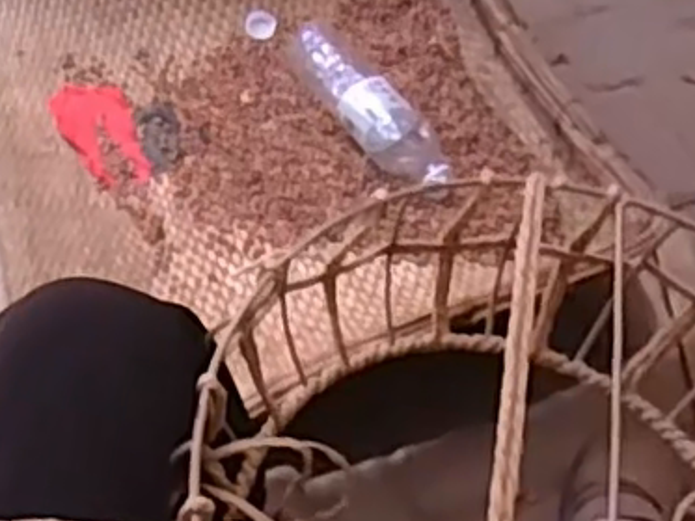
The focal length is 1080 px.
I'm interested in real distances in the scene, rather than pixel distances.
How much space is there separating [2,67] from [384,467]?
0.574 meters

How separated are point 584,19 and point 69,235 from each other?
646mm

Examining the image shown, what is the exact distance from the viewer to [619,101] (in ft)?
3.903

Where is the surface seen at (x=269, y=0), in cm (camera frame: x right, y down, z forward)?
(-8.8, -29.5, 121.0)

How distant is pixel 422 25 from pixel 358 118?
0.195 meters

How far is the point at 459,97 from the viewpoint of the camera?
1.132 meters

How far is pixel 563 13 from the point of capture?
1280 mm

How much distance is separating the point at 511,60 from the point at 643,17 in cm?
27.5

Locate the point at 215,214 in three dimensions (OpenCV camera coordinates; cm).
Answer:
(-12.9, -4.5, 105.0)

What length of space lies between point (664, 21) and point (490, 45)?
0.271 m

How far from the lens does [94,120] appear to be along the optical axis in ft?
3.627

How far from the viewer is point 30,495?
42.1cm

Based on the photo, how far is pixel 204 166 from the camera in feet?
3.544

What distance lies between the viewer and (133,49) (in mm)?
1160

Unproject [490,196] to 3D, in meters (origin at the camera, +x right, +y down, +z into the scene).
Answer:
(0.133, -0.063, 1.063)

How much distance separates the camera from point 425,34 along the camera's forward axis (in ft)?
3.916

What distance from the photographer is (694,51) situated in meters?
1.250
